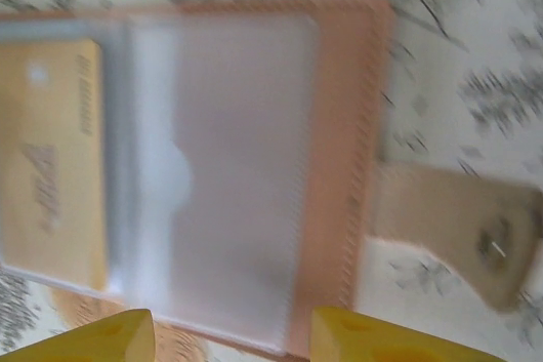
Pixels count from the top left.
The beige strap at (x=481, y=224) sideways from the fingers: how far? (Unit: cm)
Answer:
right 6.2 cm
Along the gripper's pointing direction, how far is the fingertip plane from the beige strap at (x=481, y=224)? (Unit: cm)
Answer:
about 1.4 cm
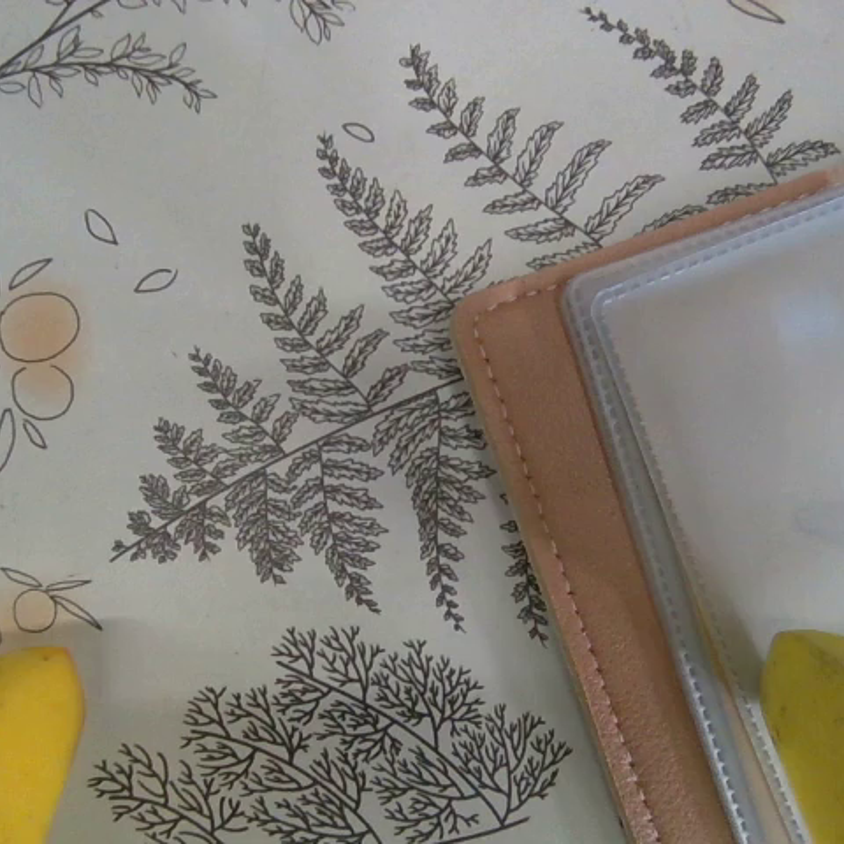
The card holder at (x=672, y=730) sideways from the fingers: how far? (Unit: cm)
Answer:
right 3.7 cm
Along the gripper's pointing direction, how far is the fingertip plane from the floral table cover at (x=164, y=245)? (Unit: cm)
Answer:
about 3.8 cm
